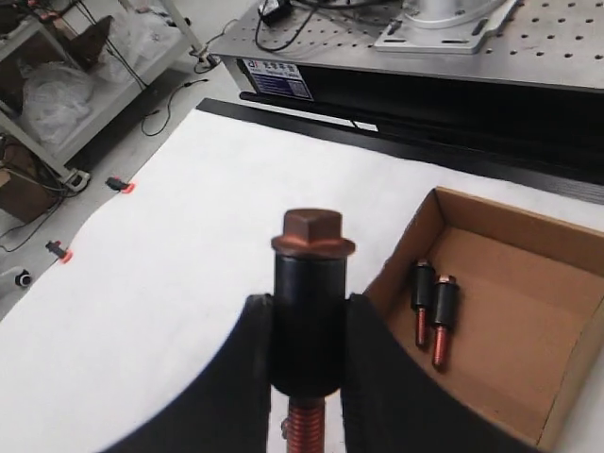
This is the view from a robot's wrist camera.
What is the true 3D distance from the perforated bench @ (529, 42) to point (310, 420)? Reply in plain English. distance from the perforated bench @ (529, 42) to point (310, 420) is roughly 0.44 metres
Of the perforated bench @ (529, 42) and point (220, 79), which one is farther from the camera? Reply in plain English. Looking at point (220, 79) and the perforated bench @ (529, 42), the one further back is point (220, 79).
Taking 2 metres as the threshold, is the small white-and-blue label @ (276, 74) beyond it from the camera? Nope.
